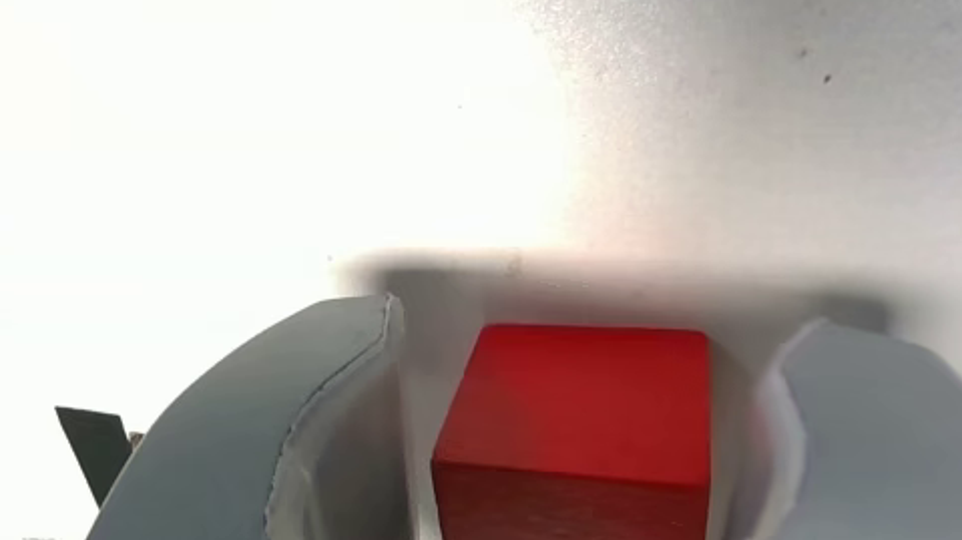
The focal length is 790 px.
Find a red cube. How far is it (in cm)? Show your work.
Location: (571, 470)
Opposite edges: (432, 466), (709, 474)
Apparent size = sqrt((709 - 432)^2 + (474 - 466)^2) = 277 px
True size ≈ 4.0 cm
Distance from the camera = focal length * true size / apparent size = 790 * 4.0 / 277 = 11.4 cm
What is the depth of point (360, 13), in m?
0.122
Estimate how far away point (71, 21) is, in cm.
13.7
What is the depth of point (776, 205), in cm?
12.0
